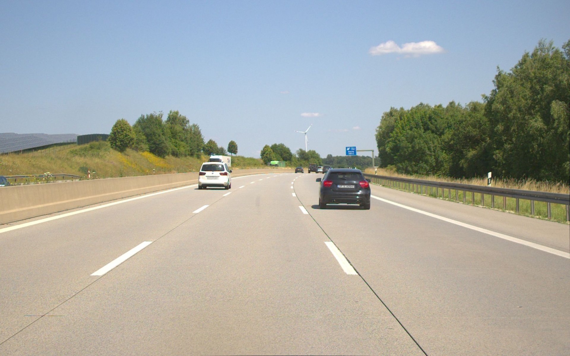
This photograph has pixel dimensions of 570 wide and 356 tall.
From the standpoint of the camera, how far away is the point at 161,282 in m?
12.9

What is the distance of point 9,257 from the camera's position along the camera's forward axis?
52.4 feet

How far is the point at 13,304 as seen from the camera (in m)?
10.8

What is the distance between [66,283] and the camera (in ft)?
41.6

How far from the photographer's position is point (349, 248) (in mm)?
18514

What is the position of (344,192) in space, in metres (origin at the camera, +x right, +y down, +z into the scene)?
(2.04, 0.61, 33.81)

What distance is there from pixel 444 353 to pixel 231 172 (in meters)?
51.6

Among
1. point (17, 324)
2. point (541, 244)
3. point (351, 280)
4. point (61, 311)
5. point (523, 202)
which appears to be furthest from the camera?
point (523, 202)

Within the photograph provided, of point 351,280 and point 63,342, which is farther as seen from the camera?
point 351,280

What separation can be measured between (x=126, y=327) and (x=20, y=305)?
2.00 m

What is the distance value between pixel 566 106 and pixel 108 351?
70992 millimetres

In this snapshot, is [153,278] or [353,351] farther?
[153,278]

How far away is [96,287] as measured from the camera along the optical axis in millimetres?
12420

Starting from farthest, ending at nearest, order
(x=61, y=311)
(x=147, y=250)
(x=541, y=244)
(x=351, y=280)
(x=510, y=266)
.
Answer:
(x=541, y=244)
(x=147, y=250)
(x=510, y=266)
(x=351, y=280)
(x=61, y=311)

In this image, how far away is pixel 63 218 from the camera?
26.7 metres

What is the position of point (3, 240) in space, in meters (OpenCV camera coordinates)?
(-5.33, 1.25, 19.42)

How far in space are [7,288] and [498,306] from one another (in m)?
5.77

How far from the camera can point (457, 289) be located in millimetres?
12542

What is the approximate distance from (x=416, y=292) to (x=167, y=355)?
477cm

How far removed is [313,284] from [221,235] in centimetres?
860

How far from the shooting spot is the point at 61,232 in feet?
71.1

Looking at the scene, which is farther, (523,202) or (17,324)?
(523,202)

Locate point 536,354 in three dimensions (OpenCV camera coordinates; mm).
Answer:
(2043, 1443, 8218)
